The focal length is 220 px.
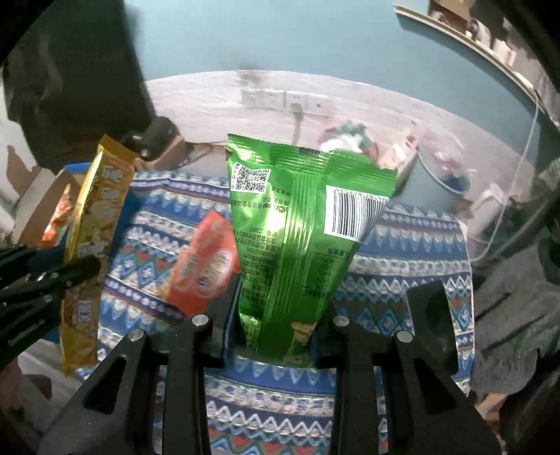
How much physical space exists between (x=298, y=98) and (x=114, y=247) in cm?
73.4

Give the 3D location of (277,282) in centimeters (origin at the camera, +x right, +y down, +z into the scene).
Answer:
(0.2, 1.9, 7.1)

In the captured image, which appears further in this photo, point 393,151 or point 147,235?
point 393,151

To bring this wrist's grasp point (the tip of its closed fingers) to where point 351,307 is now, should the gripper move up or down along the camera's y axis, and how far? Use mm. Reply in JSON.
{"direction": "down", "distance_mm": 75}

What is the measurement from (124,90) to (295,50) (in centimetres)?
72.6

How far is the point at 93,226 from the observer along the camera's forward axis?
132 millimetres

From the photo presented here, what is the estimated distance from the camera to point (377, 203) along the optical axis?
6.3 cm

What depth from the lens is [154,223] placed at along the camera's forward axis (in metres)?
0.324

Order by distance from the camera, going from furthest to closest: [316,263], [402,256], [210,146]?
[210,146]
[402,256]
[316,263]

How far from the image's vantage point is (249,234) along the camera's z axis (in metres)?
0.071

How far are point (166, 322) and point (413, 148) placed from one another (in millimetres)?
815

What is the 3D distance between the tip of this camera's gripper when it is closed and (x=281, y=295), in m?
0.059

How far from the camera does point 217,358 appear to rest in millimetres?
61

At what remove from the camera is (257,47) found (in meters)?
0.548

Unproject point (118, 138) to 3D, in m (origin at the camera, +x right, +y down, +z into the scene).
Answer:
(-0.681, -0.395, 0.731)

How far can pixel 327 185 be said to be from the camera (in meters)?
0.065

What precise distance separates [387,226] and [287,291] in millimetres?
296

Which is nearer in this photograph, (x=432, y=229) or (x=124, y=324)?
(x=124, y=324)

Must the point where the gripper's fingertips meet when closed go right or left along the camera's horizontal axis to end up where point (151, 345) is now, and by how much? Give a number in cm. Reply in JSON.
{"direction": "left", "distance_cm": 4.5}

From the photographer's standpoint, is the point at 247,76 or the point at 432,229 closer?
the point at 432,229

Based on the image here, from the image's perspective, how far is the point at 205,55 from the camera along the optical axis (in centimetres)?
60.0

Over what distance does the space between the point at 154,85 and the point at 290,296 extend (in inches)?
43.19

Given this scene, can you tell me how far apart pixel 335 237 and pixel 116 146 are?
18.2 centimetres

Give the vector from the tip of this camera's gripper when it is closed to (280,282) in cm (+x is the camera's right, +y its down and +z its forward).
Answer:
(0.2, -1.8, -5.9)

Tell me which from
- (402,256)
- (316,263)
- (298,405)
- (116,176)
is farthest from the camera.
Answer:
(402,256)

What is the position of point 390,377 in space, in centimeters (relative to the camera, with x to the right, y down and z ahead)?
(4.1, 5.2, 5.2)

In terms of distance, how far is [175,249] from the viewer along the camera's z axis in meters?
0.310
